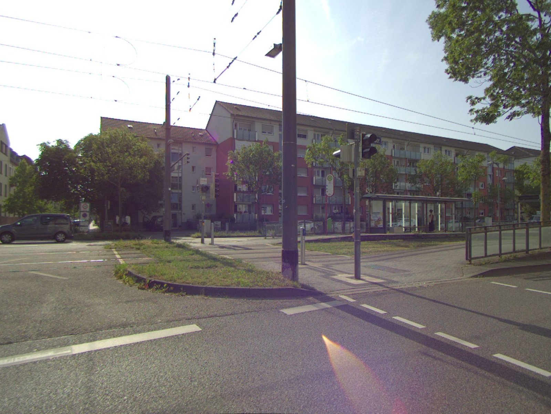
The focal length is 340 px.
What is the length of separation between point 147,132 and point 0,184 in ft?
103

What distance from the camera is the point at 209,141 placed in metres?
48.1

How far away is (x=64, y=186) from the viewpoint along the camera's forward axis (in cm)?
3221

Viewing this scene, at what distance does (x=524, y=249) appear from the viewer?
11.0 metres

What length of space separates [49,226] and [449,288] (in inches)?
865

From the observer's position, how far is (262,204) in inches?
1679

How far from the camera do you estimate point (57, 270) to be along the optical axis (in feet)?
27.9

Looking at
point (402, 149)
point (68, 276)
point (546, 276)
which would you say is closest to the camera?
point (68, 276)

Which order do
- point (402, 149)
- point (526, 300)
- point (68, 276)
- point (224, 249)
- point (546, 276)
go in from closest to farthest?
point (526, 300) < point (68, 276) < point (546, 276) < point (224, 249) < point (402, 149)

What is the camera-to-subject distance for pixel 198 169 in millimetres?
47218

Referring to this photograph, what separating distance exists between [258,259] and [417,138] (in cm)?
5825

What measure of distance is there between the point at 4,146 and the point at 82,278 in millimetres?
66732

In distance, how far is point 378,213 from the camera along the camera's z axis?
23399mm

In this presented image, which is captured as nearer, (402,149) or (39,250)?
(39,250)

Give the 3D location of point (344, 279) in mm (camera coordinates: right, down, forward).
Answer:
(1536, 1562, 7668)

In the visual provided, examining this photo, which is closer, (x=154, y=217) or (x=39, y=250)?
(x=39, y=250)

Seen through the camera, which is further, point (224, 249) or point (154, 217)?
point (154, 217)

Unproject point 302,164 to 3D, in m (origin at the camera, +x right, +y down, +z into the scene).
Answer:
(3.87, -5.98, 49.42)

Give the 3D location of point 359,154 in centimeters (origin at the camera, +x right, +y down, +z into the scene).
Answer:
(181, -109, 744)

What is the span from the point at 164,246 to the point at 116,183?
21.2 m

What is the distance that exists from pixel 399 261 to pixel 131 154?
28554 millimetres

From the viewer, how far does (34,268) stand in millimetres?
8659

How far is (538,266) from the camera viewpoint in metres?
9.79
